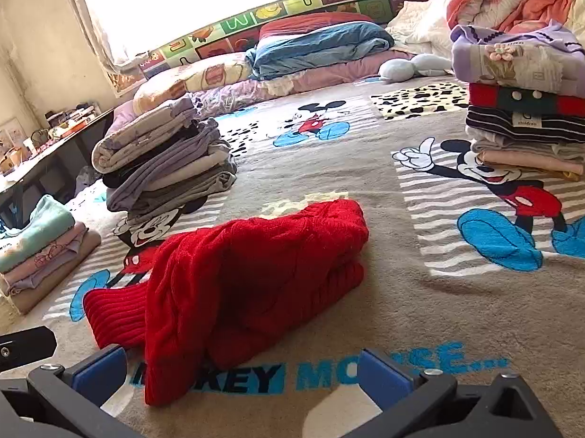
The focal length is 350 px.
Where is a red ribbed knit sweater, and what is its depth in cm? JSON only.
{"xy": [223, 290], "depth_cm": 31.3}
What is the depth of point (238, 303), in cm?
32.3
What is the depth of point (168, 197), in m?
0.695
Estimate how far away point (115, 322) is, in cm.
37.8
